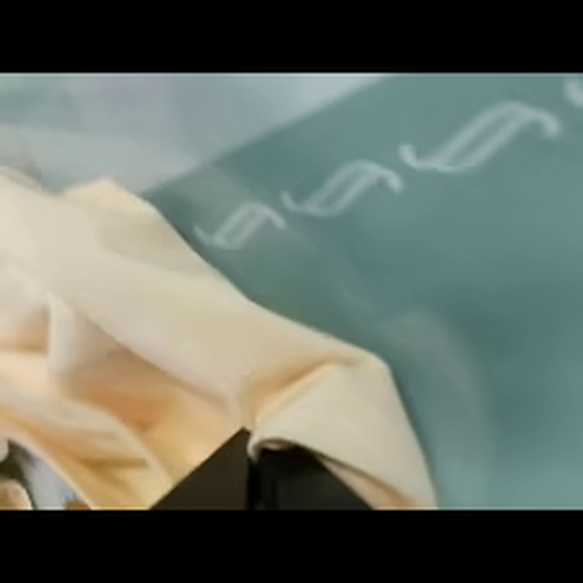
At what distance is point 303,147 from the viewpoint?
15.8cm

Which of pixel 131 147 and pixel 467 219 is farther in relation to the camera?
pixel 131 147

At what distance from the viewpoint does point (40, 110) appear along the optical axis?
214 mm

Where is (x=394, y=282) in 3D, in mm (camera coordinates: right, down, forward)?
(37, -11, 158)

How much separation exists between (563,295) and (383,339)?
4.8cm

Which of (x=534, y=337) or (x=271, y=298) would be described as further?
(x=271, y=298)

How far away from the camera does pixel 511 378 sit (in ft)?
0.488

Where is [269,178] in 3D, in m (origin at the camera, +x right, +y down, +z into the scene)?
(0.005, -0.041, 0.168)

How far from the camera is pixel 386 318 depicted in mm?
164

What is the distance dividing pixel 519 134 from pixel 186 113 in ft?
0.306

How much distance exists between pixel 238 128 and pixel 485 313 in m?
0.083

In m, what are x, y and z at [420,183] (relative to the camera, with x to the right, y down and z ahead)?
(0.040, -0.034, 0.143)

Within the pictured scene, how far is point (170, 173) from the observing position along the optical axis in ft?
0.621

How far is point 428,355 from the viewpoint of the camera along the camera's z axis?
0.528ft

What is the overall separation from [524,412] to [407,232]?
0.177ft

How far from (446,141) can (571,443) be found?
0.079 m

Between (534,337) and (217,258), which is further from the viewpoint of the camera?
(217,258)

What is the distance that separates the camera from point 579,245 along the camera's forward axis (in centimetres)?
12.8

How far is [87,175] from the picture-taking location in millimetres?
214

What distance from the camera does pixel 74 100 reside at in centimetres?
20.1

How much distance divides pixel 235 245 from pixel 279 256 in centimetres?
1.6
